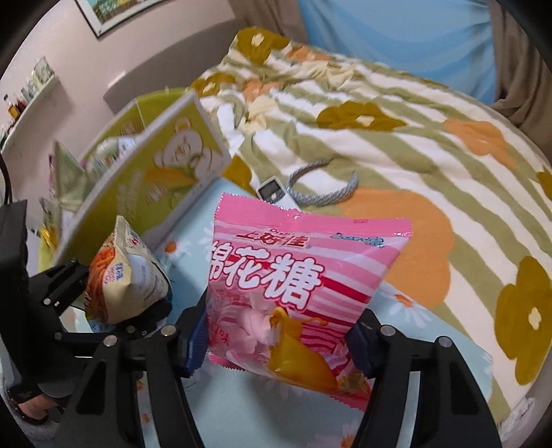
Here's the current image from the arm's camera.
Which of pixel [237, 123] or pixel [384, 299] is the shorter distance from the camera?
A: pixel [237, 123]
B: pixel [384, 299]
B: pixel [384, 299]

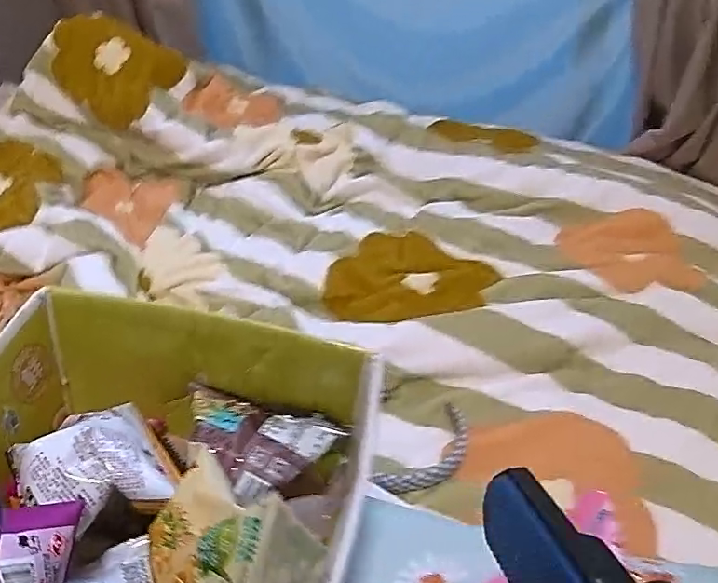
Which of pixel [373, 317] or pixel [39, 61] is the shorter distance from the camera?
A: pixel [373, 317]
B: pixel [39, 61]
A: pixel [373, 317]

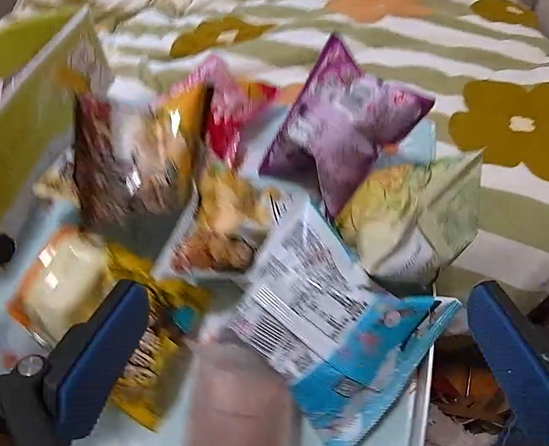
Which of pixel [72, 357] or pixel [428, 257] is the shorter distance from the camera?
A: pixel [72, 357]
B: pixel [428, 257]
A: pixel [72, 357]

